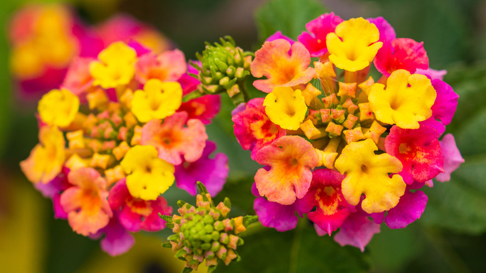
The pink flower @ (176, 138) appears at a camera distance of four inches.
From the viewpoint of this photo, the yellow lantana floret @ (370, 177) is four inches away.
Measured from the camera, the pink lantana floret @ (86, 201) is four inches away.
